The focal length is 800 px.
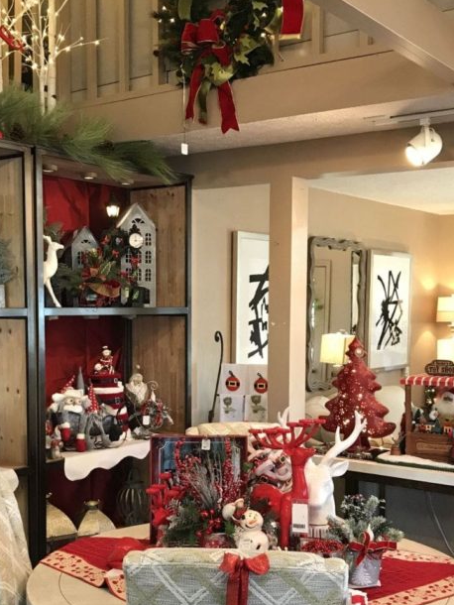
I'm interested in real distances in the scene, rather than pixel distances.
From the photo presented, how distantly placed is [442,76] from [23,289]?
171 centimetres

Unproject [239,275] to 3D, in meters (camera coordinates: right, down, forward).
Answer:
(0.07, -0.15, 4.69)

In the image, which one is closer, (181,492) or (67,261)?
(181,492)

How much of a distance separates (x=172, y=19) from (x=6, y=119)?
0.78 metres

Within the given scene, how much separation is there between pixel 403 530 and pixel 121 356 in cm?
164

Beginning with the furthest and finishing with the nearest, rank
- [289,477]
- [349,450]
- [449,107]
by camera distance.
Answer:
[349,450] > [449,107] > [289,477]

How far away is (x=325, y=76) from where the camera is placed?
3.00 m

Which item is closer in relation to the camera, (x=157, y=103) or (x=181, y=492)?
(x=181, y=492)

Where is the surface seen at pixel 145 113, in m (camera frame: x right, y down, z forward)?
(-0.35, -0.80, 3.50)

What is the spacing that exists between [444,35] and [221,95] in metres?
0.99

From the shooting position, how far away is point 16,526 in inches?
90.4

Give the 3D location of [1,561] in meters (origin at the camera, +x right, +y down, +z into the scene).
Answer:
(-0.58, 0.66, 1.98)

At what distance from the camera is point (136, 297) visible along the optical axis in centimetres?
377

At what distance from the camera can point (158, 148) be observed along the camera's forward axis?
3.73 meters

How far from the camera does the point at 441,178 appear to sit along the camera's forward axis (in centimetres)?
543

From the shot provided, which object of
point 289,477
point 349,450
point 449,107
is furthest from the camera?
point 349,450

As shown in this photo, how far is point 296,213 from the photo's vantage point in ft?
12.0

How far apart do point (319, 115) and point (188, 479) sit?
5.10 ft

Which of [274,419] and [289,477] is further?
[274,419]

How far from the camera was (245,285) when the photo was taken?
4751 mm

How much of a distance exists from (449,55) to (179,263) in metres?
1.79

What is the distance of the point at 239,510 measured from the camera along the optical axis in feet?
6.65

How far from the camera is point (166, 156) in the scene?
3.96 m
